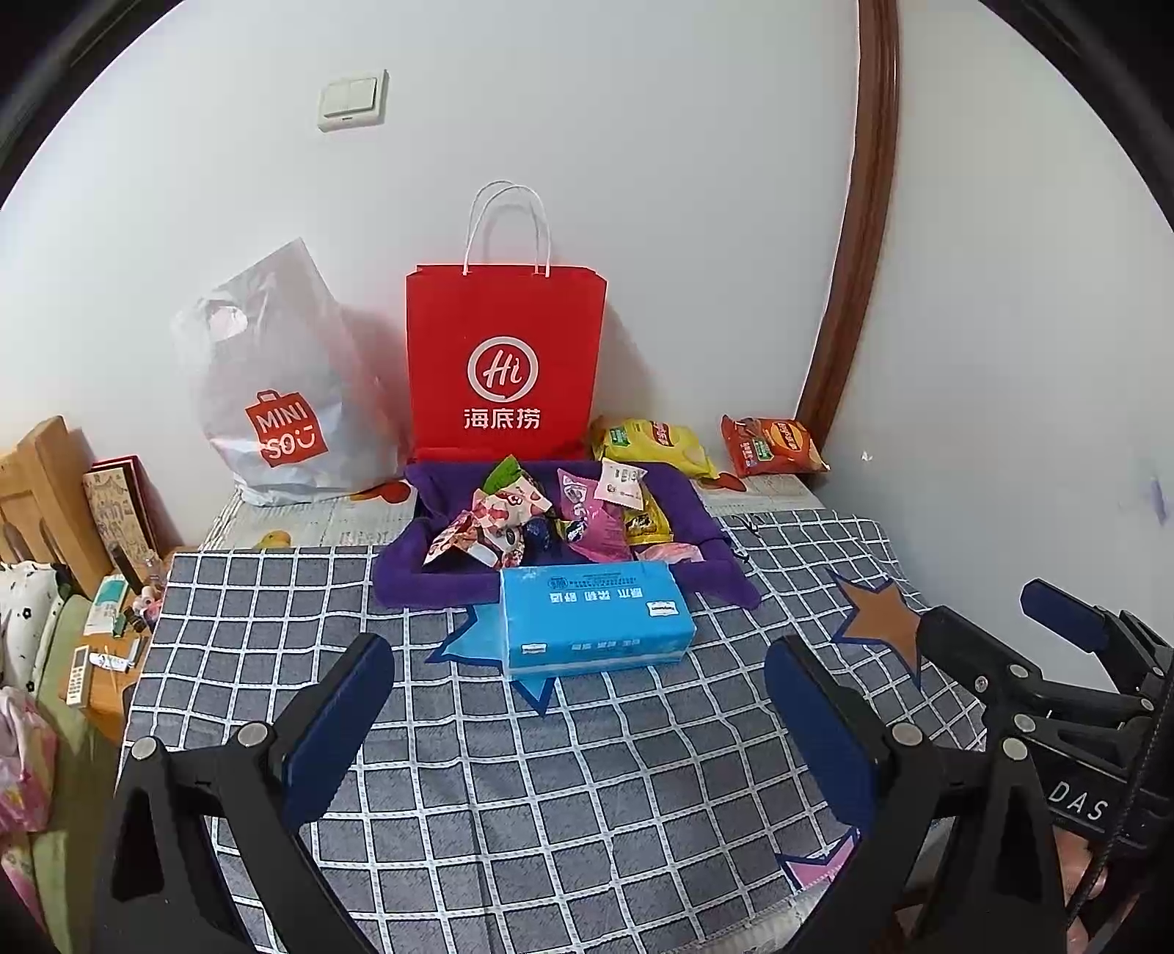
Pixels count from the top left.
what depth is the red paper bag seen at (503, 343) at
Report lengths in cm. ~49.8 cm
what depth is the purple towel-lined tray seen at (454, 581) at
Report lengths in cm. ~39.9 cm
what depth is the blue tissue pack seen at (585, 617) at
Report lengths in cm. ~35.4 cm
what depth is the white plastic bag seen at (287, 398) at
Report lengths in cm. ~42.2 cm
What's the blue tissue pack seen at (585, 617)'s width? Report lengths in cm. ~9.4 cm
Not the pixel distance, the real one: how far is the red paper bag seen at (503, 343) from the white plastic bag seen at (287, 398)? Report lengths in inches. ~10.3 in
